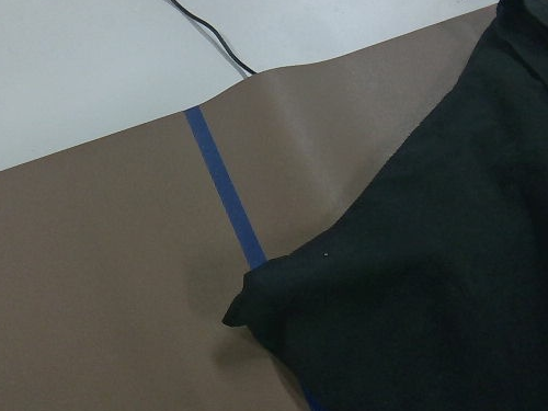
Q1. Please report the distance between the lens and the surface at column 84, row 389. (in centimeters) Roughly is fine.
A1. ~26 centimeters

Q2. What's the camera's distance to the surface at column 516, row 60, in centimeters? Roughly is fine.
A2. ~33 centimeters

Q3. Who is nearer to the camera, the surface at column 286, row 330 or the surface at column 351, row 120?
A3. the surface at column 286, row 330

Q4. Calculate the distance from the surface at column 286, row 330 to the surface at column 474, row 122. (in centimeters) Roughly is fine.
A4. ~17 centimeters

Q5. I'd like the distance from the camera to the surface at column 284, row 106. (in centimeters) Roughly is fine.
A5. ~33 centimeters

